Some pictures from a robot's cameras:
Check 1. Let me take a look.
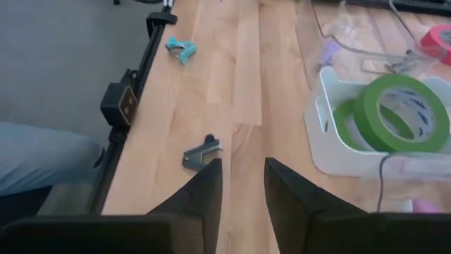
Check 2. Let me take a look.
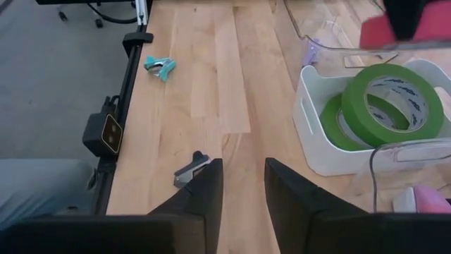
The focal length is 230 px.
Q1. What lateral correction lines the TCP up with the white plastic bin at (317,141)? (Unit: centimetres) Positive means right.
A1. +10.3

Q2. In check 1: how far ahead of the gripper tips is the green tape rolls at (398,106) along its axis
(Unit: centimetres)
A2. 23.7

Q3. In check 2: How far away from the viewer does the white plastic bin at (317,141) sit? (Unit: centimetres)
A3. 27.7

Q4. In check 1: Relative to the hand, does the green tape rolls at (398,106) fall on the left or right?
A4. right

